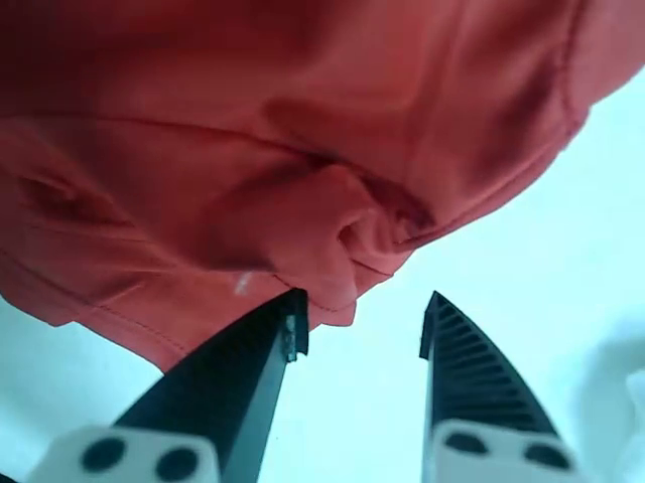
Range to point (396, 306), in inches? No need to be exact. 7 inches
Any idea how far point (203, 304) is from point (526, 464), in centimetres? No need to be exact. 12 centimetres
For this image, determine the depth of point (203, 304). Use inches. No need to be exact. 6 inches
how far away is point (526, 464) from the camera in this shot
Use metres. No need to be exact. 0.07 metres
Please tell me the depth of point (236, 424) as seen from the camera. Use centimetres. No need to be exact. 8 centimetres
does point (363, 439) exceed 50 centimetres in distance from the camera no
